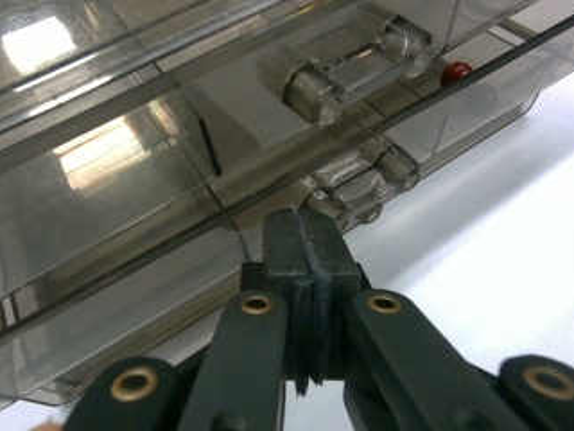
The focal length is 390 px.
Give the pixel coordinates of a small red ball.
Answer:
(458, 72)

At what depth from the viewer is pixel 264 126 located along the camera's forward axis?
91 millimetres

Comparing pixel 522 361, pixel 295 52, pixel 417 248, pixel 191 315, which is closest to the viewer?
pixel 522 361

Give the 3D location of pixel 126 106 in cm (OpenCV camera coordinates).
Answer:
(-3.0, -2.0, 7.0)

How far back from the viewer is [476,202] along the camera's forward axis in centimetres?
17.5

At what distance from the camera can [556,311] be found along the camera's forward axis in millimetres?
147

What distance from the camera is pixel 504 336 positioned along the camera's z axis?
142 millimetres

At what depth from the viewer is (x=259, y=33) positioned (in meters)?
0.074

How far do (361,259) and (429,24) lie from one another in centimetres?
9.2

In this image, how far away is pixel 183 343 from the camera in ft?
0.453

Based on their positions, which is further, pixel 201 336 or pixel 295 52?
pixel 201 336

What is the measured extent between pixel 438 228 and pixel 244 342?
130 mm

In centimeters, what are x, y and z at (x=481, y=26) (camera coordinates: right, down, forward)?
(4.6, -4.5, 9.5)

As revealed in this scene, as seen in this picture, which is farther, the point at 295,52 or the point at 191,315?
the point at 191,315

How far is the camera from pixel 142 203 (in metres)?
0.088

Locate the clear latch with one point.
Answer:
(359, 180)

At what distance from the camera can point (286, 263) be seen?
0.080 m

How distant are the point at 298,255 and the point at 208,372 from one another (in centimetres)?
3.5
